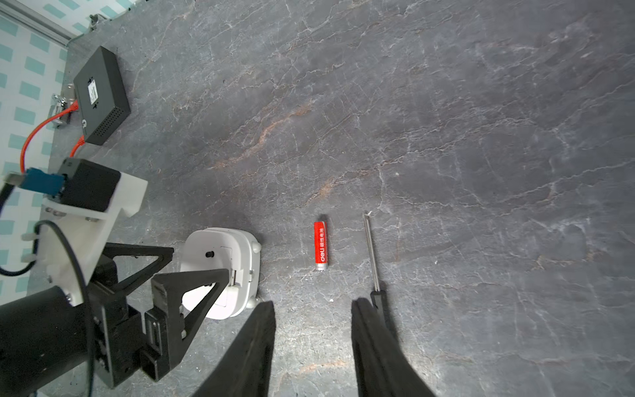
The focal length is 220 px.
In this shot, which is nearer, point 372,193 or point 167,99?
point 372,193

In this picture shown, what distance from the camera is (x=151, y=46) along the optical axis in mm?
422

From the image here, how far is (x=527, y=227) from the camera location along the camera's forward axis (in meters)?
0.186

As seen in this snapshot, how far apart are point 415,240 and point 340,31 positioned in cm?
24.5

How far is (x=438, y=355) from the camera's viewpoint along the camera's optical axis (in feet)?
0.647

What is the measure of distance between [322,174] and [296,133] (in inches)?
2.46

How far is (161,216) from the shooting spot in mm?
351

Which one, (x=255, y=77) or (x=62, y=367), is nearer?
(x=62, y=367)

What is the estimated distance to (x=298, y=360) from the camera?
241mm

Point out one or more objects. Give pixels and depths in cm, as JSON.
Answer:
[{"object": "battery", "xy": [319, 245], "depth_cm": 23.7}, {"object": "alarm", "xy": [219, 254], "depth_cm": 25.0}]

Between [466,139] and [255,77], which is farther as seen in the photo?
[255,77]

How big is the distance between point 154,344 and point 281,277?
0.411 feet

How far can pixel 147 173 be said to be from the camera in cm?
37.7

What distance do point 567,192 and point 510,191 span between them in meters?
0.037

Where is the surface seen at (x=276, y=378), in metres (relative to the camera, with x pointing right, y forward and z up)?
(-0.040, 0.248, -0.195)

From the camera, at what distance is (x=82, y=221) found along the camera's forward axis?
0.170 m

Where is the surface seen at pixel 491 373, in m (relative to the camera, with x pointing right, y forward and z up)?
(0.147, 0.182, -0.139)

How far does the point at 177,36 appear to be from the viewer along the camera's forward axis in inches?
15.57
